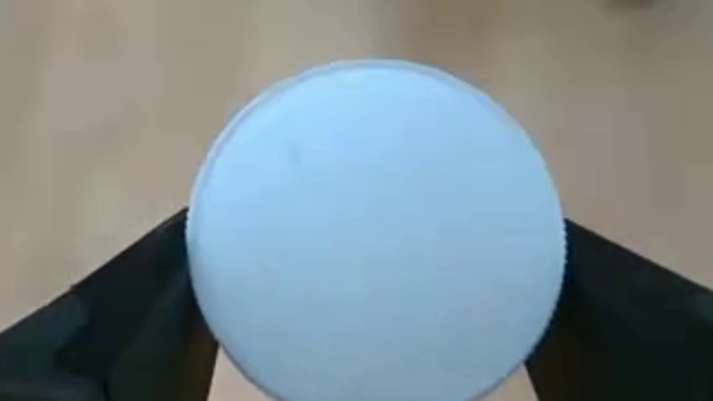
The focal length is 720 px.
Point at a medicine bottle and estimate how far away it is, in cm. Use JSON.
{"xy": [377, 243], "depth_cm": 8.4}
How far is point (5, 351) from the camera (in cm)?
6.3
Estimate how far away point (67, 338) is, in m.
0.065
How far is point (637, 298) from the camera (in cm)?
7.2
